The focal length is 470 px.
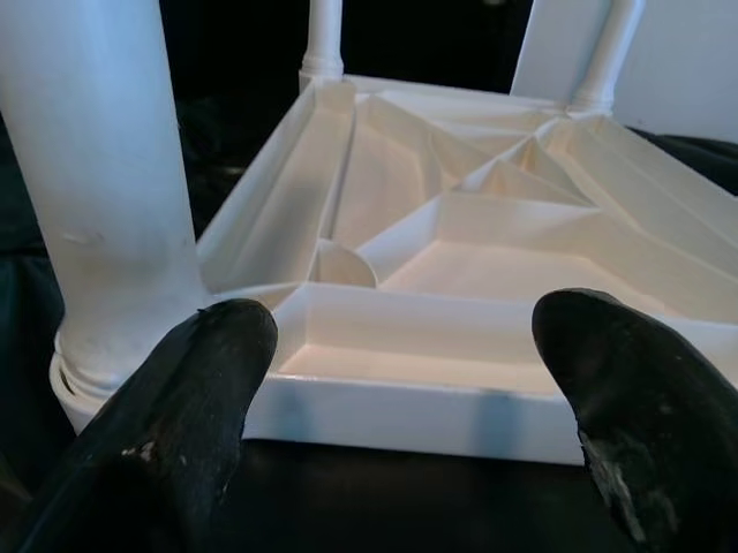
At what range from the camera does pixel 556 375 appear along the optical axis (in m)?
0.094

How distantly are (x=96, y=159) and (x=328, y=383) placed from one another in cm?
9.4

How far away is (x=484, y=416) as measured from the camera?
16.1 cm

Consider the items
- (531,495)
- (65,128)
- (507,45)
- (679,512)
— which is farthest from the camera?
(507,45)

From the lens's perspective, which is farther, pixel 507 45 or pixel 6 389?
pixel 507 45

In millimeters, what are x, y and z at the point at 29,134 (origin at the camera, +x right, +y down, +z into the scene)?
(-83, -33, 113)

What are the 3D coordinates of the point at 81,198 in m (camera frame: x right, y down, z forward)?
(-0.075, -0.019, 0.120)

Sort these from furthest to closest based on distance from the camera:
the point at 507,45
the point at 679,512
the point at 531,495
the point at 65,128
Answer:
the point at 507,45 → the point at 531,495 → the point at 65,128 → the point at 679,512

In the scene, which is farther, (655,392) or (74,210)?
(74,210)

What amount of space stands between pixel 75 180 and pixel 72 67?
27 millimetres

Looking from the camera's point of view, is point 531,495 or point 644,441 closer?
point 644,441

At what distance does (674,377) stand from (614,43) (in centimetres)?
54.7

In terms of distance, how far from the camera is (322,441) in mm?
176

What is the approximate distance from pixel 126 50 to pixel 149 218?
0.043 metres

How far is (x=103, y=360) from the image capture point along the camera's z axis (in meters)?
0.150

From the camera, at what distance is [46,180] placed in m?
0.119

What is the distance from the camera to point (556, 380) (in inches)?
3.72

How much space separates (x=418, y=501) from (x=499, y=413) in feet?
0.148

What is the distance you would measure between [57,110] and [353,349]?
0.130 meters

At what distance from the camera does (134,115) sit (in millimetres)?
117

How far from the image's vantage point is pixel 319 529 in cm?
15.6

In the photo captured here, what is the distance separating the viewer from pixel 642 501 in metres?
0.067

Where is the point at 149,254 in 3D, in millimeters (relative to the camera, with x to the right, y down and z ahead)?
(-64, -5, 135)
